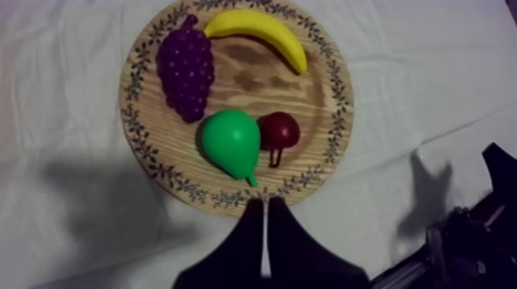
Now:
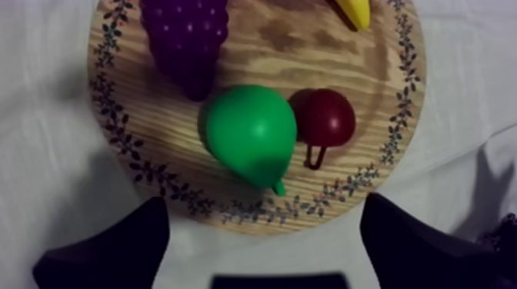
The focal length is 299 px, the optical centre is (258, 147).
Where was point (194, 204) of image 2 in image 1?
[193, 194]
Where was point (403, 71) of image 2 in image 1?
[335, 98]
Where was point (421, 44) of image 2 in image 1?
[347, 78]
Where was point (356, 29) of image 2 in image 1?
[299, 73]
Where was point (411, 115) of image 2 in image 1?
[344, 129]
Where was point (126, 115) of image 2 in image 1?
[147, 132]
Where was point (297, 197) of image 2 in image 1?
[265, 188]
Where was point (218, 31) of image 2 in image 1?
[208, 76]
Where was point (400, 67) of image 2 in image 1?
[333, 96]
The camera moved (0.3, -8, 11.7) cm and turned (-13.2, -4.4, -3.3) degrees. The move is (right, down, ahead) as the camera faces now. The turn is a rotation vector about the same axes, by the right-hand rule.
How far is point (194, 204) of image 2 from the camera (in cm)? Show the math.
In image 1: (193, 194)
Lens distortion: small
Corrected for the turn = (193, 194) rotated by (13.2, 4.4, 3.3) degrees = (217, 121)
Parallax in y = 121 - 204 = -83 px
Pixels from centre = 121 - 147 = -26 px
Depth = (focal length × move down - pixels from centre × move ahead) / parallax = (299 × (-8) - (-26) × 11.7) / (-83) = (-2392 - (-304.2)) / (-83) = -2087.8 / (-83) = 25.2 cm
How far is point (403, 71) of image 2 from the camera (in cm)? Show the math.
In image 1: (335, 98)
Lens distortion: too large to triangulate
Depth ≈ 27.3 cm
